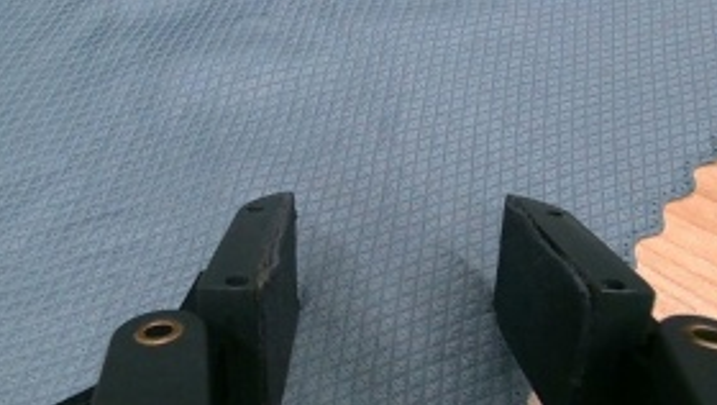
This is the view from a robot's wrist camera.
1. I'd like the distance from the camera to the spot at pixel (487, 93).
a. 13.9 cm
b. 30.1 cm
a. 13.9 cm
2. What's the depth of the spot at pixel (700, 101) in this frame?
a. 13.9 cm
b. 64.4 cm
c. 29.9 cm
a. 13.9 cm
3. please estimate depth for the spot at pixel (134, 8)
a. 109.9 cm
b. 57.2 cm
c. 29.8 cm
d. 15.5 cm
d. 15.5 cm
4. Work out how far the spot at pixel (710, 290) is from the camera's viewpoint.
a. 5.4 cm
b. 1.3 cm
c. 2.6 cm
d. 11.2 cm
d. 11.2 cm
